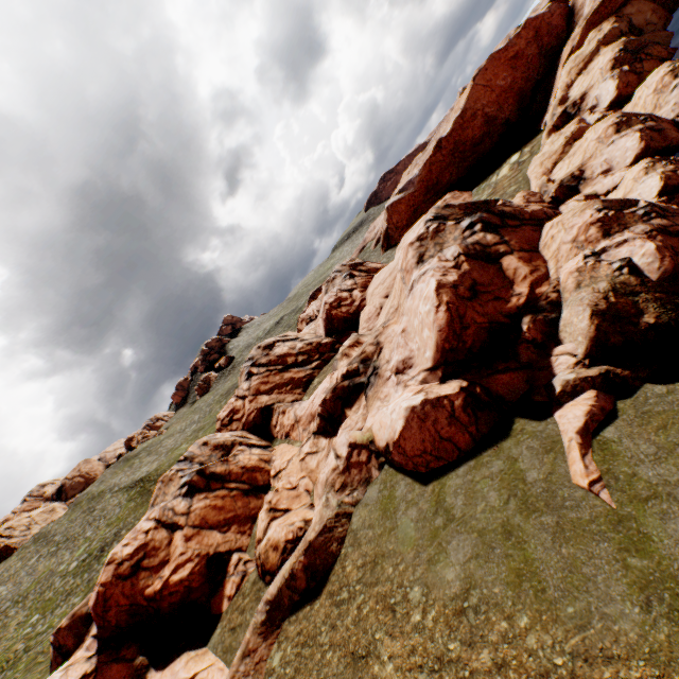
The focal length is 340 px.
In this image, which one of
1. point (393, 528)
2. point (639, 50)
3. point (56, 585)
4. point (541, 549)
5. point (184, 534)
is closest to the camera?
point (541, 549)

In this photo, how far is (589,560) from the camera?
9305 mm

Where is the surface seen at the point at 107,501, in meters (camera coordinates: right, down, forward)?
(-37.62, 26.26, 55.09)

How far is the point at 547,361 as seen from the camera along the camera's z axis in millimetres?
14414

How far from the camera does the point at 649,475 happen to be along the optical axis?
9.62 metres

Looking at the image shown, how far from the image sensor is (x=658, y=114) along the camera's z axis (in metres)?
22.3

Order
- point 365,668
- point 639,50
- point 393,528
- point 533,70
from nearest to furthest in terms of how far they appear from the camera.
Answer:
1. point 365,668
2. point 393,528
3. point 639,50
4. point 533,70

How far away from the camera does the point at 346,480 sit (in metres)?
19.1

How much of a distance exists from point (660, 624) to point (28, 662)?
48323mm

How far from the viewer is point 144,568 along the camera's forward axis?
21672 millimetres

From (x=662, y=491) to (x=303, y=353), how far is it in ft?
108

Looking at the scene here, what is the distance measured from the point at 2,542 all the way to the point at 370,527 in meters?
81.2

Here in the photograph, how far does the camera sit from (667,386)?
429 inches

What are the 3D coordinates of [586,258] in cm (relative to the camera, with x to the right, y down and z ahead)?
(1065, -350, 1466)

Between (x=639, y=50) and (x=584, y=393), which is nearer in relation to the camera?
(x=584, y=393)

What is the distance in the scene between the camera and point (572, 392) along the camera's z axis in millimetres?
12703

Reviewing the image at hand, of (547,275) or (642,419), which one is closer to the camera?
(642,419)

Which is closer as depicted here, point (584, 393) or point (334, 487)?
point (584, 393)

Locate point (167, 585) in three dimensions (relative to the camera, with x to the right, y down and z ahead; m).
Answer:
(-10.45, 14.89, 20.58)

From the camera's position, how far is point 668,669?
23.5ft

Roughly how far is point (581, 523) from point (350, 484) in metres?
11.3

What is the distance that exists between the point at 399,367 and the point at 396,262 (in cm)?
2023

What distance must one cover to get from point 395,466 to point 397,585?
18.2 feet
